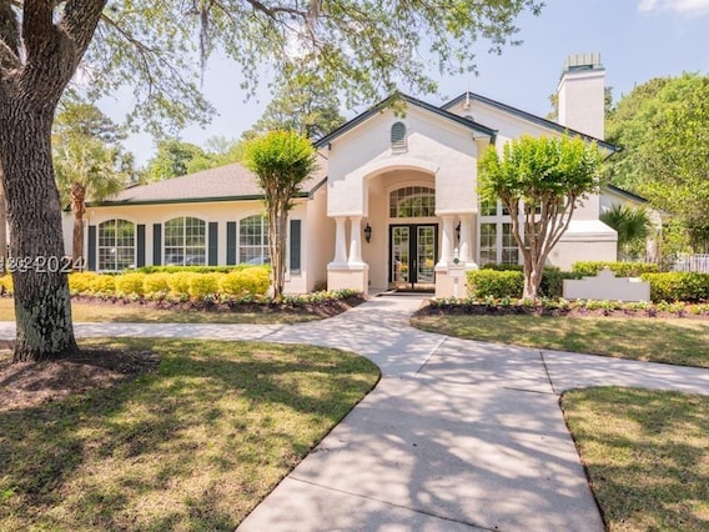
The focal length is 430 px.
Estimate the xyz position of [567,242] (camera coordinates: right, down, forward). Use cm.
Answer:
(710, -77, 1448)

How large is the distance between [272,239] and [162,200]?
785 centimetres

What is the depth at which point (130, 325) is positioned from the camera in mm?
9208

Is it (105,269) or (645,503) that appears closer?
(645,503)

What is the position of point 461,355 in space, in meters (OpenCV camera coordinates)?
(1.64, 1.38, 6.63)

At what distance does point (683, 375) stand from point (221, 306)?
9449 millimetres

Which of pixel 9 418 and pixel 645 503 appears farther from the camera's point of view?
pixel 9 418

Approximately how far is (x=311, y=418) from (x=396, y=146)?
11649 millimetres

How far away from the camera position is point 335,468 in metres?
3.13

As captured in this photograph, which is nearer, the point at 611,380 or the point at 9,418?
the point at 9,418

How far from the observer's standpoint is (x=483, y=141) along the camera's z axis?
13731 millimetres

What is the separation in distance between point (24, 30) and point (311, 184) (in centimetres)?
1138

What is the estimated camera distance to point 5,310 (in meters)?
11.2

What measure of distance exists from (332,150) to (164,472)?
512 inches

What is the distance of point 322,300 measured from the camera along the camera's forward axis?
11.3 meters

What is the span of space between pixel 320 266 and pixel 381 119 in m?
5.72

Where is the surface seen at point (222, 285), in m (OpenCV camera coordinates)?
(-3.64, 0.53, 11.65)

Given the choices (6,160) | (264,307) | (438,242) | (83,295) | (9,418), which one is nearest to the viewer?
(9,418)

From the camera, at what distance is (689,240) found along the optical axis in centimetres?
1707

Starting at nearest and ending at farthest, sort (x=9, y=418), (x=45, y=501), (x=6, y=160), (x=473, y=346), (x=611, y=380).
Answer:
(x=45, y=501) → (x=9, y=418) → (x=6, y=160) → (x=611, y=380) → (x=473, y=346)

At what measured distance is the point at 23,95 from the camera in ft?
14.8

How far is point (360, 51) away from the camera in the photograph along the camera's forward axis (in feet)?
30.3

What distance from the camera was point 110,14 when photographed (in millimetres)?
9110
